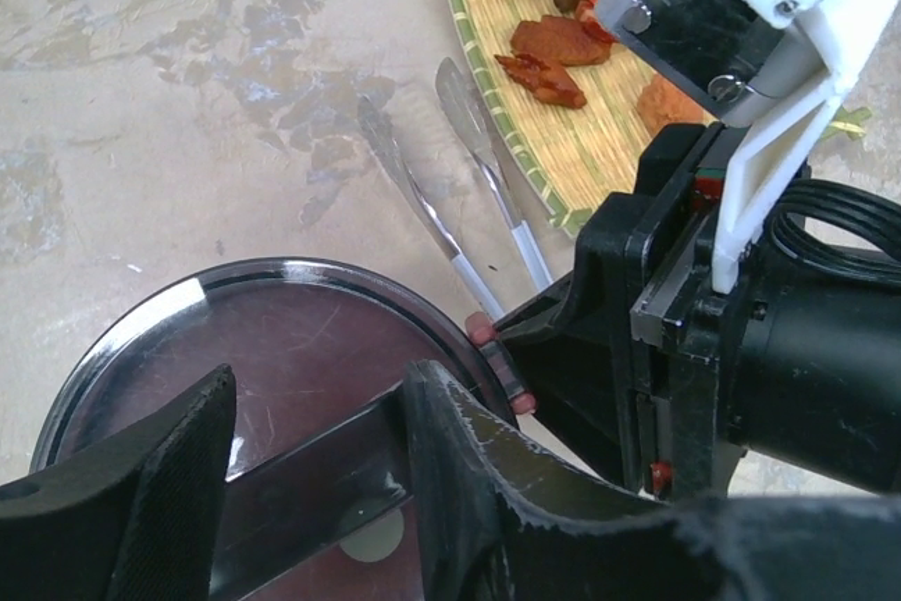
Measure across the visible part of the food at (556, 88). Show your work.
Actual span ≈ 5.2 cm
Endpoints: (517, 56), (580, 107)
Apparent span = √((580 − 517)² + (107 − 56)²) = 81 px
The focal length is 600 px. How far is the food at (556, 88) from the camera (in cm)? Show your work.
Distance = focal length × actual span ÷ apparent span = 600 × 5.2 ÷ 81 = 38.5 cm
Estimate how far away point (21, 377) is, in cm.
34.8
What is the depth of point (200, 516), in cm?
10.6
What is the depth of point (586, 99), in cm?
38.1
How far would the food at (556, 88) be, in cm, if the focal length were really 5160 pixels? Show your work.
Distance = focal length × actual span ÷ apparent span = 5160 × 5.2 ÷ 81 = 331.3 cm
